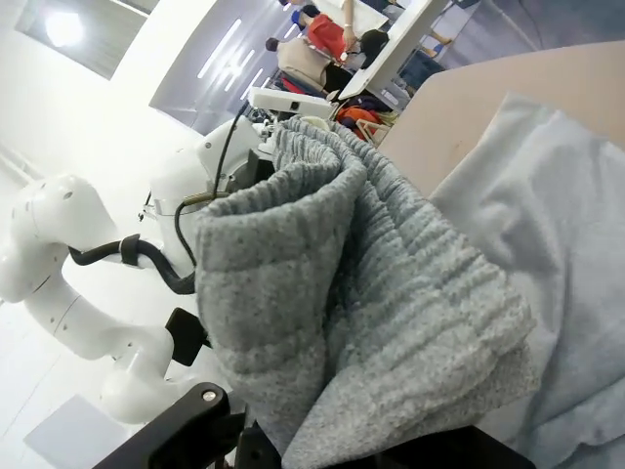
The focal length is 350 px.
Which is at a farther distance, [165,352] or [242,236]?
[165,352]

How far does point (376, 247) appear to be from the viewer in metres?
0.086

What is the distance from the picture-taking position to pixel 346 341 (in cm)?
8.1

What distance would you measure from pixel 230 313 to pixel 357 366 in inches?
1.20

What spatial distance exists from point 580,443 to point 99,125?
4512 millimetres

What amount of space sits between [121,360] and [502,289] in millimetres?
721

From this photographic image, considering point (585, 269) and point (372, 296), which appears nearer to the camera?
point (372, 296)

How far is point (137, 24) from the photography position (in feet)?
10.388

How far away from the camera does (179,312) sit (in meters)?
2.741

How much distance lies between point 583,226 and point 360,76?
66.60 inches

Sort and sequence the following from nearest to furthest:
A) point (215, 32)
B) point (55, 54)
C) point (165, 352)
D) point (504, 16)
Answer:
point (165, 352) < point (504, 16) < point (55, 54) < point (215, 32)

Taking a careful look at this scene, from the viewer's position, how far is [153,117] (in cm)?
361.6

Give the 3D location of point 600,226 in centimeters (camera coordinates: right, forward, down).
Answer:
(18.5, 17.5, -1.2)

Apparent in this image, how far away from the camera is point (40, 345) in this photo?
235.8 centimetres

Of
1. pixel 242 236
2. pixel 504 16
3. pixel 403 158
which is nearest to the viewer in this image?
pixel 242 236

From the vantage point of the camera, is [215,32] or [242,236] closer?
[242,236]

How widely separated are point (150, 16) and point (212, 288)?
4.361 m

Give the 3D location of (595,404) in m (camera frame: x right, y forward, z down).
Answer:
(0.144, 0.125, 0.081)

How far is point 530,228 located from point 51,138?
4.741 metres

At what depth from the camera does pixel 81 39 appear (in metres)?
3.027

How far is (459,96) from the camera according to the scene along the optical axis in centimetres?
48.0

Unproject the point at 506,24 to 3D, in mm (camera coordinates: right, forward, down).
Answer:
(1730, 2396, -1959)

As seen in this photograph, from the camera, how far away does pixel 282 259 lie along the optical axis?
2.98 inches
